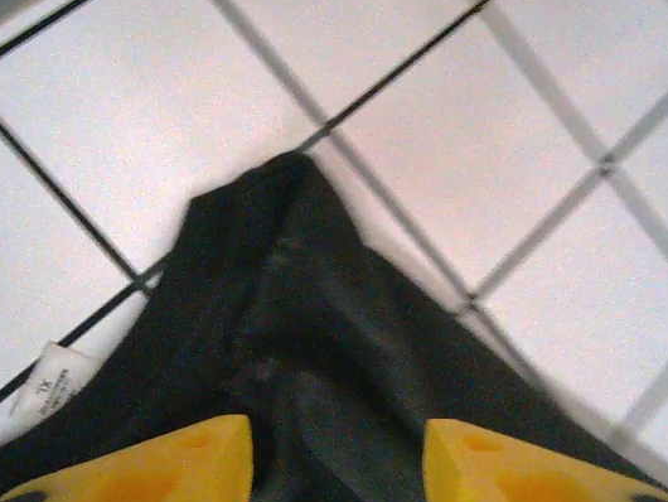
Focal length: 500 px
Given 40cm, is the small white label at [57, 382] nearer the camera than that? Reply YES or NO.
YES
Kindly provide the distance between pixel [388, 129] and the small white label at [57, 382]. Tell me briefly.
A string stretched from pixel [388, 129] to the small white label at [57, 382] would measure 16.8cm.
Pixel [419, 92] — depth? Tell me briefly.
The camera sees pixel [419, 92] at a depth of 22.6cm.
